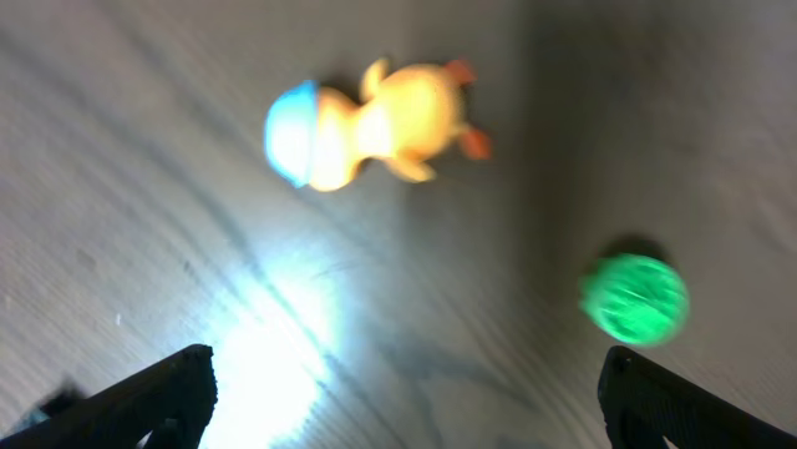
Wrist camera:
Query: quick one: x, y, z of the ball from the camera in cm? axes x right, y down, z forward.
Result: [13.6, 4.2, 23.5]
